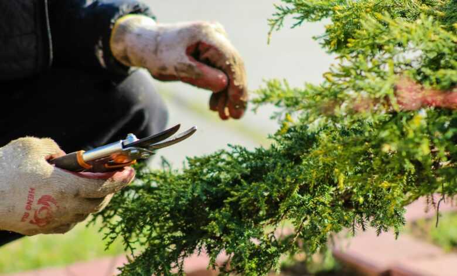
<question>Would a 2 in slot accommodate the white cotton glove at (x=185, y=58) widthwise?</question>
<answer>no</answer>
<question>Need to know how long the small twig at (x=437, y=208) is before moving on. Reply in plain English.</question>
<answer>Measured along its longest side, the small twig at (x=437, y=208) is about 1.3 in.</answer>
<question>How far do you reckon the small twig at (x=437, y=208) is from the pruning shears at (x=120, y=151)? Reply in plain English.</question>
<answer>The segment joining the small twig at (x=437, y=208) and the pruning shears at (x=120, y=151) has a length of 12.5 in.</answer>
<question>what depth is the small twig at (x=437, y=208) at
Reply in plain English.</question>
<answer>In camera coordinates, the small twig at (x=437, y=208) has a depth of 28.8 in.</answer>
